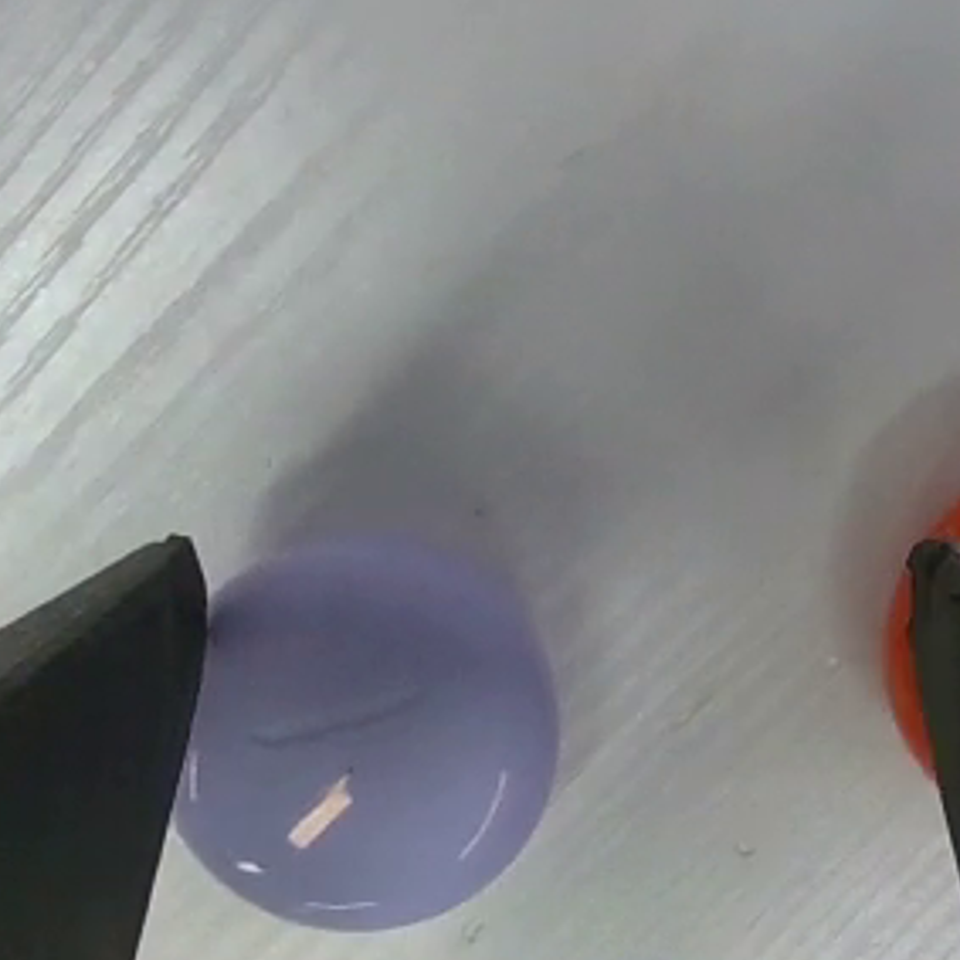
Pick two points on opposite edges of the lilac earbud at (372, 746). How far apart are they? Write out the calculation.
Physical size ~ 4.7 cm
Edges: (340, 927), (410, 539)
Apparent size = sqrt((410 - 340)**2 + (927 - 539)**2) = 394 px
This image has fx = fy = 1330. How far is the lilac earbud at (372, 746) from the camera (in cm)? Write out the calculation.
Depth = focal length * physical size / apparent size = 1330 * 4.7 / 394 = 15.9 cm
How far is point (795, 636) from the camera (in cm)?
17.3
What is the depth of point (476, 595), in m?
0.16
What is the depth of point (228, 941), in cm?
17.7
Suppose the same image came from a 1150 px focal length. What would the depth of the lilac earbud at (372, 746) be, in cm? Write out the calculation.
Depth = focal length * physical size / apparent size = 1150 * 4.7 / 394 = 13.7 cm
